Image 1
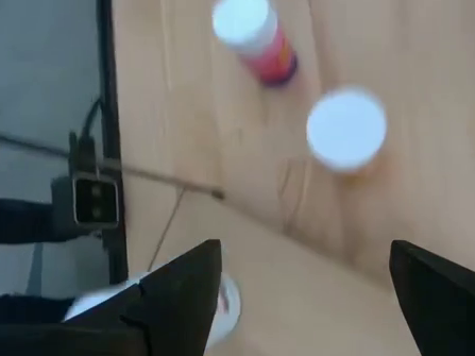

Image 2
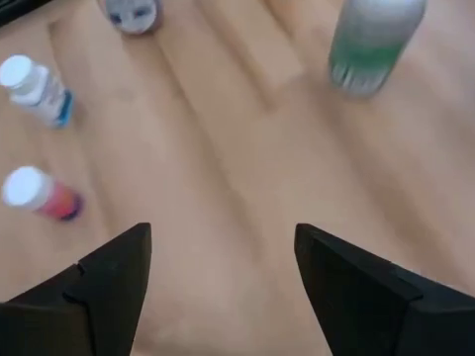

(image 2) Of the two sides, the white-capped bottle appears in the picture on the left.
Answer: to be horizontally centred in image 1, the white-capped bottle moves left.
